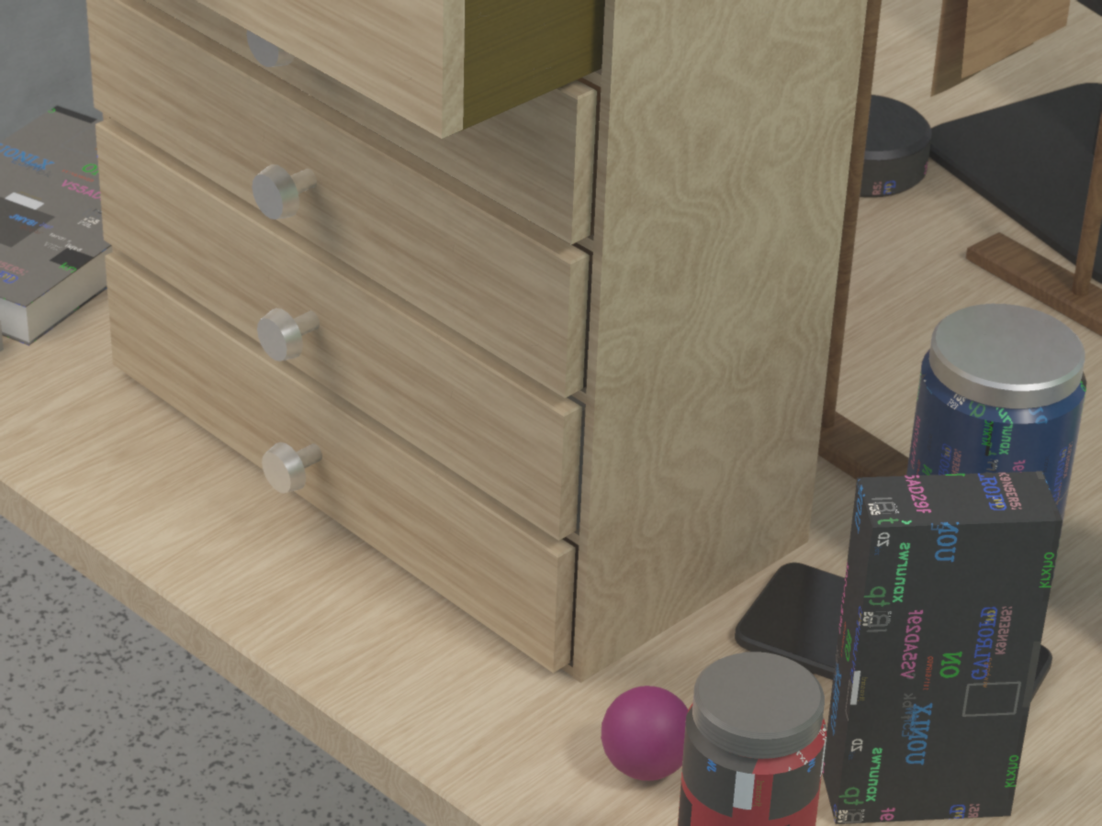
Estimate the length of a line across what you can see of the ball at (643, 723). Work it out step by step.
Physical span ≈ 4.5 cm
Opposite edges: (637, 778), (648, 685)
Span in the image = √((648 - 637)² + (778 - 685)²) = 94 px
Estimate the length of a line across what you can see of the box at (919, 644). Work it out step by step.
Physical span ≈ 9.2 cm
Opposite edges: (839, 635), (1037, 659)
Span in the image = √((1037 - 839)² + (659 - 635)²) = 199 px
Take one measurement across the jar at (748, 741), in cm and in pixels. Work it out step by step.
Physical span ≈ 6.1 cm
Opposite edges: (684, 736), (825, 747)
Span in the image = √((825 - 684)² + (747 - 736)²) = 141 px
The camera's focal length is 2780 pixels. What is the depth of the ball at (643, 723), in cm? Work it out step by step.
Depth = focal length · physical span / span in the image = 2780 · 4.5 / 94 = 133.1 cm
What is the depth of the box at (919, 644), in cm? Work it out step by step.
Depth = focal length · physical span / span in the image = 2780 · 9.2 / 199 = 128.5 cm
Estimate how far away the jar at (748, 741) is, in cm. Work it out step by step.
Depth = focal length · physical span / span in the image = 2780 · 6.1 / 141 = 120.3 cm
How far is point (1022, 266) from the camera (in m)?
1.735
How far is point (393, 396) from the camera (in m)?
1.420
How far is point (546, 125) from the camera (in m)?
1.243
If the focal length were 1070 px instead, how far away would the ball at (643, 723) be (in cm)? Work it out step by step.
Depth = focal length · physical span / span in the image = 1070 · 4.5 / 94 = 51.2 cm
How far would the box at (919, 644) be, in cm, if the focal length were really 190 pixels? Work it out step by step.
Depth = focal length · physical span / span in the image = 190 · 9.2 / 199 = 8.8 cm
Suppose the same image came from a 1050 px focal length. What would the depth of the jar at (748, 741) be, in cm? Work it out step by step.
Depth = focal length · physical span / span in the image = 1050 · 6.1 / 141 = 45.4 cm
